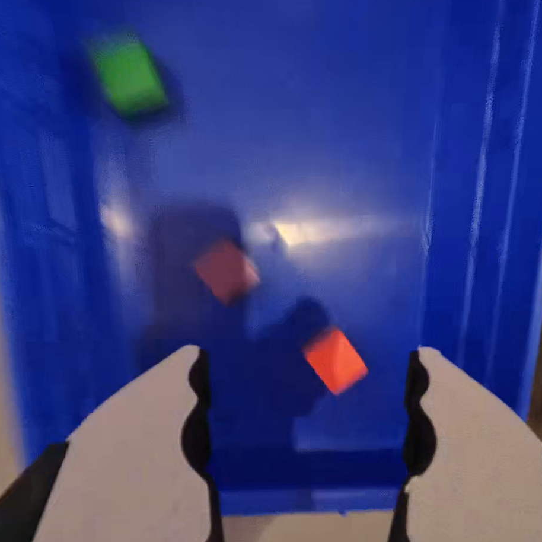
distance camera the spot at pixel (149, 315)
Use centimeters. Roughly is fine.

29 centimeters

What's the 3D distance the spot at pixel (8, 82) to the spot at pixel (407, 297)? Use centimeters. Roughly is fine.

21 centimeters

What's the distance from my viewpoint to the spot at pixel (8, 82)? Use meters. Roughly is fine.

0.21 meters

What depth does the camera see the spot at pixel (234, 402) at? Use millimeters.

292 millimeters

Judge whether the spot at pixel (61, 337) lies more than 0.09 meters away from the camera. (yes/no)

yes

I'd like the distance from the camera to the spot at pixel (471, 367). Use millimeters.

235 millimeters

